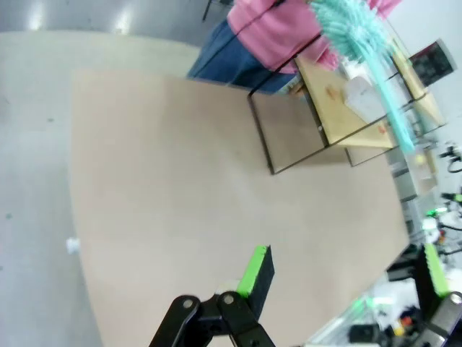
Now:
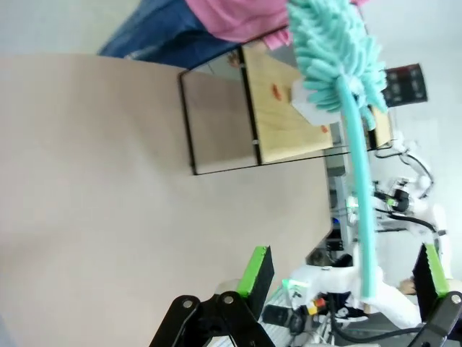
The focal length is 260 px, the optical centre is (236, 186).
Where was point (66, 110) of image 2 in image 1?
[160, 114]
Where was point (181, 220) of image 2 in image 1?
[267, 212]
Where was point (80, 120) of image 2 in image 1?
[172, 122]
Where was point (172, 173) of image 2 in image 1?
[254, 172]
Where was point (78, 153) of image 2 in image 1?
[173, 146]
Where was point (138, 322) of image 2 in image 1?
hidden
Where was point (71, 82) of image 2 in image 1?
[160, 96]
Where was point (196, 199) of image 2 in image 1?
[278, 196]
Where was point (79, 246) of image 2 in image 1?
[176, 218]
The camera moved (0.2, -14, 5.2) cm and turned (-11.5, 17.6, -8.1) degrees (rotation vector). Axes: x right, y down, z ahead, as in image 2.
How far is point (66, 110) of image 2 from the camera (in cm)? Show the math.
Match in image 1: (160, 114)
Lens distortion: too large to triangulate
Depth ≈ 32.3 cm
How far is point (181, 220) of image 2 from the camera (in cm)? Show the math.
Match in image 1: (267, 212)
Lens distortion: small
Without the rotation = (267, 212) rotated by (11.5, -17.6, 8.1) degrees = (186, 158)
Shift in y = 158 - 220 = -62 px
Pixels from centre = 158 - 186 = -28 px
Depth = (focal length × move down - pixels from centre × move ahead) / shift = (260 × (-14) - (-28) × 5.2) / (-62) = (-3640 - (-145.6)) / (-62) = -3494.4 / (-62) = 56.4 cm
